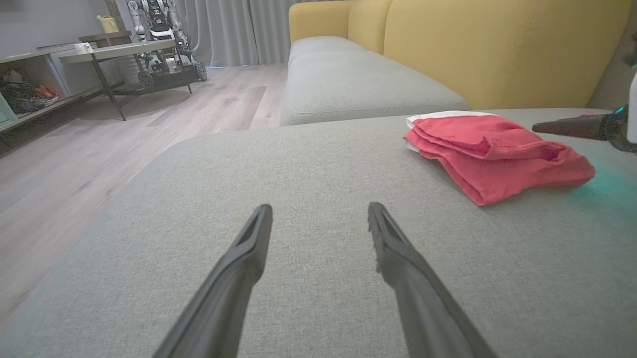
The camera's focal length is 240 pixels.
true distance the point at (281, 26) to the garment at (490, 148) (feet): 12.8
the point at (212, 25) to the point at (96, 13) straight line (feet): 4.4
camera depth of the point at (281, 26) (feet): 11.4
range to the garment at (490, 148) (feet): 0.8
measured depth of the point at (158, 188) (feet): 1.1
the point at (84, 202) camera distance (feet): 3.3
